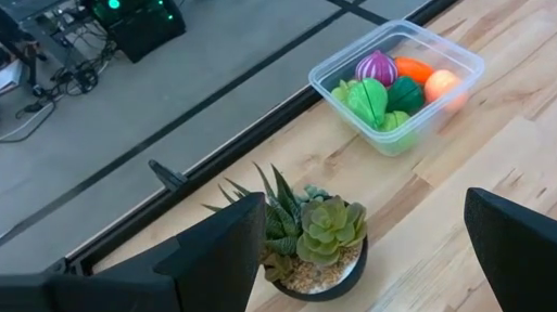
What's the sideways correction so the jaws line up with the potted plant @ (x=311, y=238) (cm)? Answer in JSON. Use signs: + is right.
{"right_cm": -2.9}
How far ahead along the tool axis is the potted plant @ (x=311, y=238) from the TCP (cm)? Answer in JSON.
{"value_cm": 16.9}
How far above or below the gripper's pointing line is the potted plant @ (x=311, y=238) in the wrist camera image (cm)? Answer in JSON. Positive means down.
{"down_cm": 13.1}
